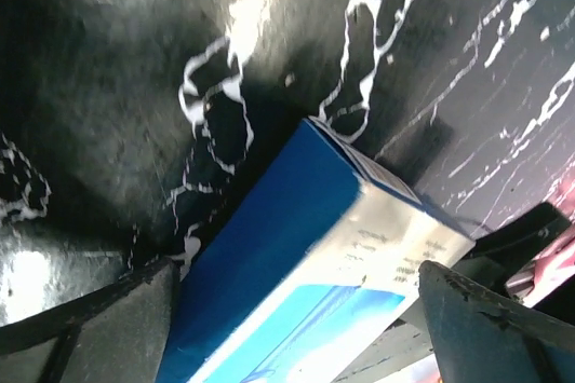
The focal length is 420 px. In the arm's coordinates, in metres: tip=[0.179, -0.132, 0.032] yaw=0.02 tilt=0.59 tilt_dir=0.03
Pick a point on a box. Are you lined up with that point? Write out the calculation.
Box: pixel (307, 273)
Going straight down, the gripper lands at: (297, 266)
Error right in the picture ~ -0.004 m
Error up in the picture ~ 0.014 m
Picture right, in the arm's axes = (cos(yaw), sin(yaw)) = (cos(0.02), sin(0.02)) = (1.000, 0.020)
Picture up, in the arm's axes = (-sin(yaw), cos(yaw)) = (-0.020, 1.000)
Move = error right * picture right + error up * picture up = -0.004 * (1.000, 0.020) + 0.014 * (-0.020, 1.000) = (-0.004, 0.014) m
Target = tip + move = (0.179, -0.132) + (-0.004, 0.014) = (0.175, -0.118) m
Distance to move = sqrt((-0.004)**2 + 0.014**2) = 0.015 m
Lined up (within 0.02 m)? 0.015 < 0.02, so yes
